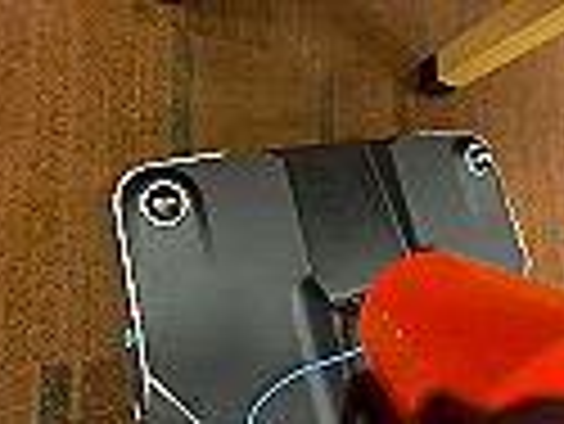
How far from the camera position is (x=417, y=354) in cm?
13.2

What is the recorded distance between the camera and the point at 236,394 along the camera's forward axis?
0.500 meters

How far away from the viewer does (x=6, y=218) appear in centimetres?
69.5

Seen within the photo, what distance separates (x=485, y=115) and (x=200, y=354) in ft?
3.443

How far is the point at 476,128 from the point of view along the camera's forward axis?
1127 millimetres

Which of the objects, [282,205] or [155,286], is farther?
[282,205]

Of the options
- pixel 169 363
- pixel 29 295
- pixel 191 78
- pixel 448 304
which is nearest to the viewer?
pixel 448 304

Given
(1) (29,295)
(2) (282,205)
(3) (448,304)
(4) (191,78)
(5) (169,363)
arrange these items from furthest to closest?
(4) (191,78)
(1) (29,295)
(2) (282,205)
(5) (169,363)
(3) (448,304)

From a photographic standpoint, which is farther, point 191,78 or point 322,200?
point 191,78

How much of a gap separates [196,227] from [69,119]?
1.279 feet

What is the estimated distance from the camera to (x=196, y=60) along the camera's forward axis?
33.17 inches

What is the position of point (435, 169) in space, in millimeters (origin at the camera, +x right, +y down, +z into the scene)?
(258, -72, 675)

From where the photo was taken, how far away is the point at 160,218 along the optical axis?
507 millimetres

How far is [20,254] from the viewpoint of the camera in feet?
2.280

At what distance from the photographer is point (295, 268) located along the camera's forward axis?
552 millimetres

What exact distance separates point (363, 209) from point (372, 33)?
0.601 m

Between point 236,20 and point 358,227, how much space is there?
0.552 metres

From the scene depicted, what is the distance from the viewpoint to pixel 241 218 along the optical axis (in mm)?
546

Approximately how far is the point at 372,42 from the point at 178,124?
1.785 feet

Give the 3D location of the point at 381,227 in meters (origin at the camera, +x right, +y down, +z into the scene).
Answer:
(0.158, 0.025, 0.644)

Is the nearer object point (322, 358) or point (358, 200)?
point (322, 358)

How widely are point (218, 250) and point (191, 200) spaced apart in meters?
0.072

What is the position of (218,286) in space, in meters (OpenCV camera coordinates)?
(-0.079, 0.093, 0.519)
